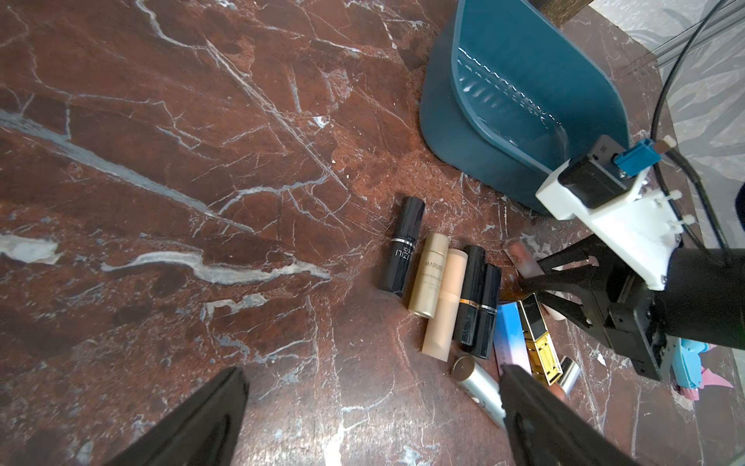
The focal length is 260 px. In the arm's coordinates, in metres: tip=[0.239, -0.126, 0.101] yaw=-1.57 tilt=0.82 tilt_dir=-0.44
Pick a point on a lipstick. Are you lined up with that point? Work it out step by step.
Lipstick: at (412, 207)
Going straight down, the gripper lands at: (314, 343)
Error right in the image ~ 0.071 m
Error up in the image ~ 0.094 m
Image right, in the arm's axes = (cos(yaw), sin(yaw)) = (cos(-1.57), sin(-1.57)) = (0.001, -1.000)
Image up, in the arm's axes = (-sin(yaw), cos(yaw)) = (1.000, 0.001)
Move = error right * image right + error up * image up = 0.071 * (0.001, -1.000) + 0.094 * (1.000, 0.001) = (0.094, -0.071) m
Target = tip + move = (0.239, -0.126) + (0.094, -0.071) = (0.333, -0.197) m
Length of the move = sqrt(0.094**2 + (-0.071)**2) = 0.118 m
Lined up (within 0.02 m)? 0.118 >= 0.02, so no
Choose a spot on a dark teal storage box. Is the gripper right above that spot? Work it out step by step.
Dark teal storage box: at (521, 102)
Going straight down, the gripper lands at: (314, 343)
Error right in the image ~ 0.246 m
Error up in the image ~ 0.252 m
Image right, in the arm's axes = (cos(yaw), sin(yaw)) = (cos(-1.57), sin(-1.57)) = (0.001, -1.000)
Image up, in the arm's axes = (-sin(yaw), cos(yaw)) = (1.000, 0.001)
Move = error right * image right + error up * image up = 0.246 * (0.001, -1.000) + 0.252 * (1.000, 0.001) = (0.252, -0.246) m
Target = tip + move = (0.239, -0.126) + (0.252, -0.246) = (0.491, -0.372) m
Length of the move = sqrt(0.252**2 + (-0.246)**2) = 0.352 m
Lined up (within 0.02 m)? 0.352 >= 0.02, so no
